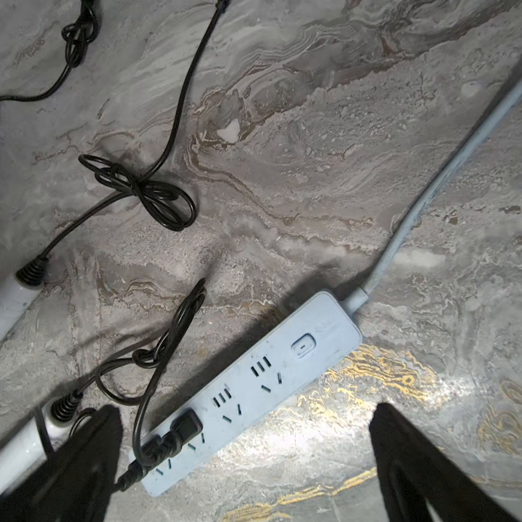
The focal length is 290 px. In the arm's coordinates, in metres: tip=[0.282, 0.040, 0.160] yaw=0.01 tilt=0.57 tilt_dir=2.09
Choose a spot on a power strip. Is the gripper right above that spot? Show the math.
Power strip: at (315, 338)
Going straight down, the gripper lands at: (301, 335)
Error right in the image ≈ 0.010 m
Error up in the image ≈ -0.001 m
Image right, in the arm's axes = (cos(yaw), sin(yaw)) = (cos(0.01), sin(0.01)) = (1.000, 0.010)
Image up, in the arm's axes = (-sin(yaw), cos(yaw)) = (-0.010, 1.000)
Move = error right * image right + error up * image up = 0.010 * (1.000, 0.010) + (-0.001) * (-0.010, 1.000) = (0.010, -0.001) m
New position = tip + move = (0.282, 0.040) + (0.010, -0.001) = (0.292, 0.039) m
Length of the move = sqrt(0.010^2 + (-0.001)^2) = 0.010 m
Lined up (within 0.02 m)? 0.010 < 0.02, so yes
